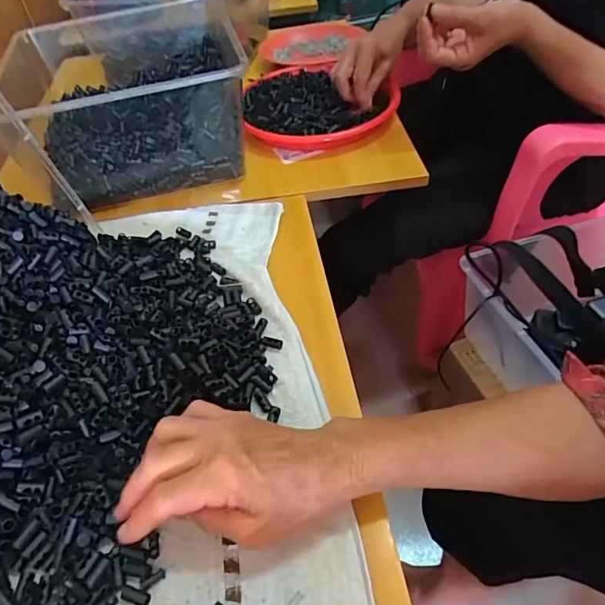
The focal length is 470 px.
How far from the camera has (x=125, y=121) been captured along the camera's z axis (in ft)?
2.264

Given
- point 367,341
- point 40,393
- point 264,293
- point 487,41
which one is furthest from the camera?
point 367,341

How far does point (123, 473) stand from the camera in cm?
34.7

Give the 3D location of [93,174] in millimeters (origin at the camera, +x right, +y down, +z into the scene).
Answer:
(-253, -153, 560)

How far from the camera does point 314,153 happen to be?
64.7 cm

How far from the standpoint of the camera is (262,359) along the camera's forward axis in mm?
415

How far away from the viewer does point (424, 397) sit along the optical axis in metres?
0.956

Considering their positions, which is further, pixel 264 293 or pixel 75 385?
pixel 264 293

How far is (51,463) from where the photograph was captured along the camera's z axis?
13.40 inches

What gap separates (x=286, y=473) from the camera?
0.283 meters

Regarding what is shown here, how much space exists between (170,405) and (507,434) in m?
0.246

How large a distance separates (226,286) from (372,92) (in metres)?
0.397

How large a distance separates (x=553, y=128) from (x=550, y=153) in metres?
0.042

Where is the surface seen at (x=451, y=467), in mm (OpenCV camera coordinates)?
(98, 110, 315)

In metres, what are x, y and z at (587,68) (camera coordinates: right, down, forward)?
(0.354, -0.292, 0.625)

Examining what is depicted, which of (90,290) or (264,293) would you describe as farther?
(264,293)

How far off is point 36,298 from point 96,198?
0.217 m

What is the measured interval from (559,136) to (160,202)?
517 mm

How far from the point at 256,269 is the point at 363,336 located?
70.8 centimetres

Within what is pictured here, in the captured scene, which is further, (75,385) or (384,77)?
(384,77)

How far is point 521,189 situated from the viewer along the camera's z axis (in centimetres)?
66.7

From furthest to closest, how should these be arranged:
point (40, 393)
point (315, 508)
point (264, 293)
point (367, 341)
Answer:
point (367, 341), point (264, 293), point (40, 393), point (315, 508)

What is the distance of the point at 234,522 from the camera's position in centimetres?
28.4
